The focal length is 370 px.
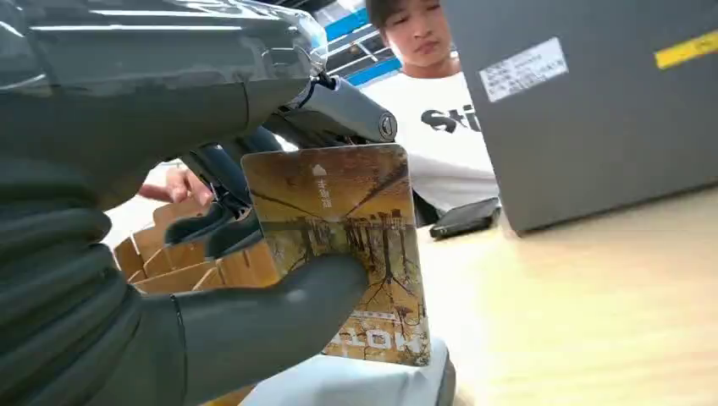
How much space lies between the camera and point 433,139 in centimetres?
76.7

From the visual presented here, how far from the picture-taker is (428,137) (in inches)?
30.28

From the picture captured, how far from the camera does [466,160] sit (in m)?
0.747

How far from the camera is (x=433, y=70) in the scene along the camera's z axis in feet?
2.628

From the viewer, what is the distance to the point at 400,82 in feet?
2.692
